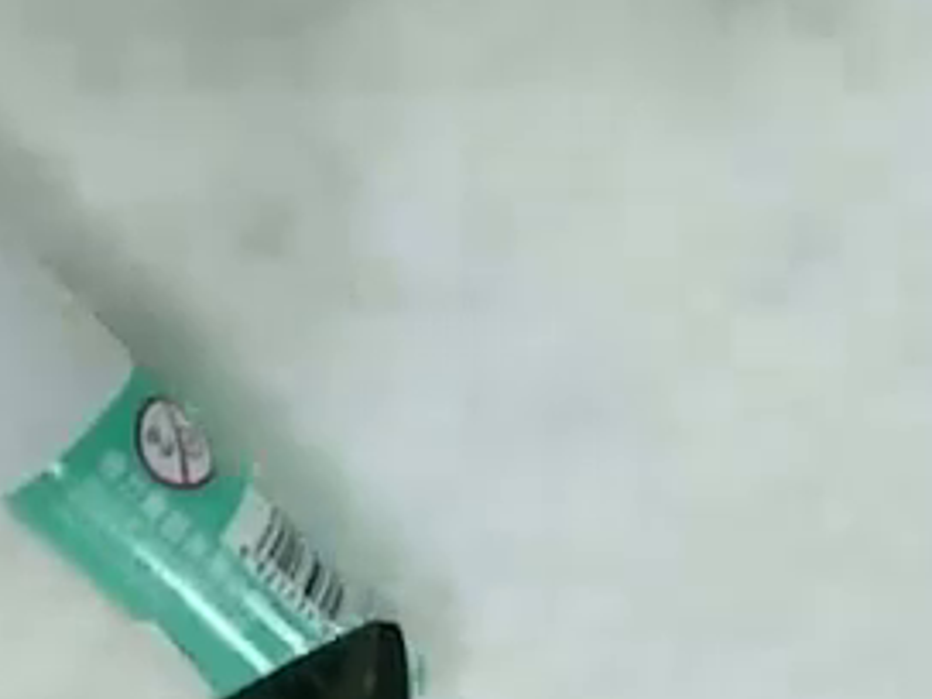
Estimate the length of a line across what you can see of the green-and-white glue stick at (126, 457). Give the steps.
Real size: about 2.0 cm
Endpoints: (48, 539), (181, 401)
Size in the image = sqrt((181 - 48)^2 + (539 - 401)^2) = 192 px
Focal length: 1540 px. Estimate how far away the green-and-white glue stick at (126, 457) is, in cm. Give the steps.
Distance = focal length * real size / size in the image = 1540 * 2.0 / 192 = 16.0 cm
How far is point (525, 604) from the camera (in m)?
0.19
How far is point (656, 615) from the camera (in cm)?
19.5
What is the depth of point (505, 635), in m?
0.19
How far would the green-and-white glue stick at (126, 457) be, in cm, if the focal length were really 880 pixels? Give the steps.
Distance = focal length * real size / size in the image = 880 * 2.0 / 192 = 9.2 cm
